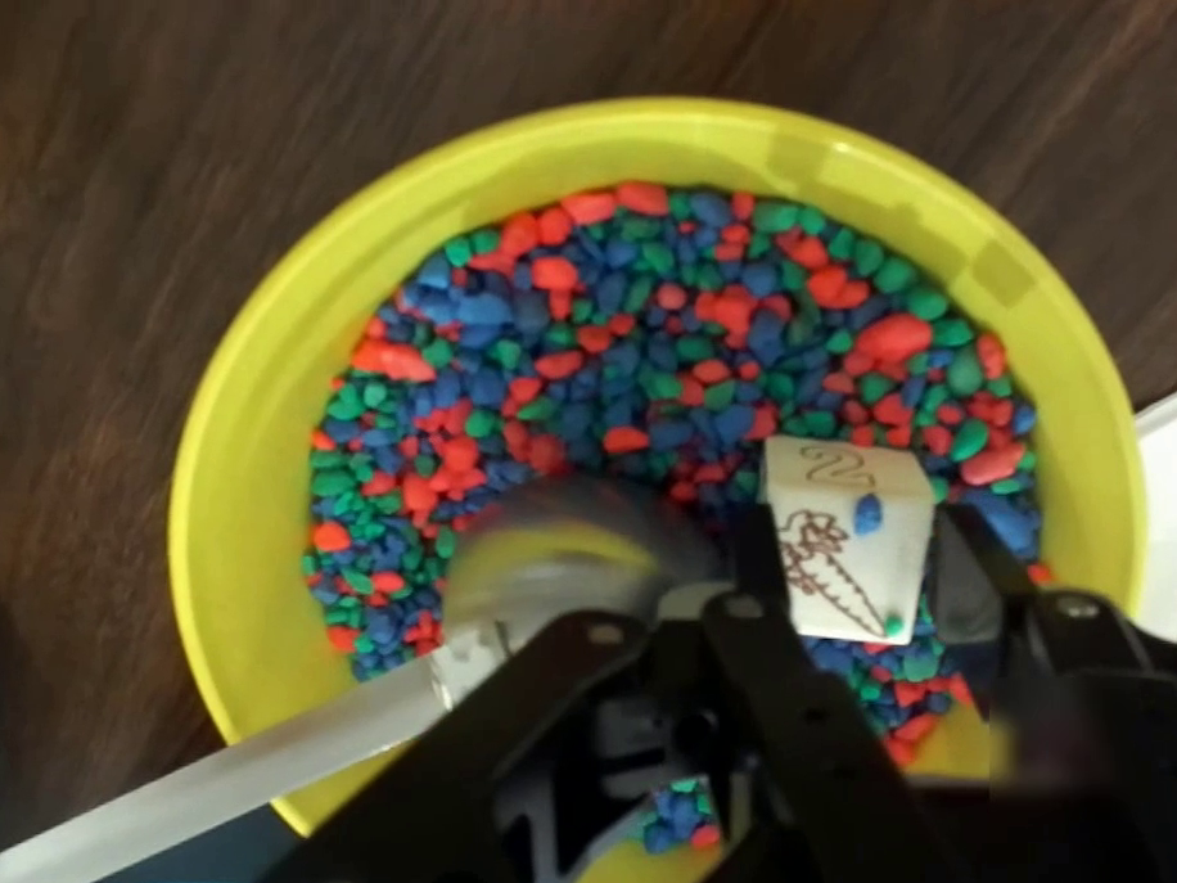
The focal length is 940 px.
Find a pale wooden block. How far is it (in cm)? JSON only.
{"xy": [842, 564], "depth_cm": 17.1}
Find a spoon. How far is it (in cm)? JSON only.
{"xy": [279, 758], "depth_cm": 16.9}
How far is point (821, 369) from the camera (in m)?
0.185
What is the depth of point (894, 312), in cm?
17.8
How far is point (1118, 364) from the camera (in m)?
0.228
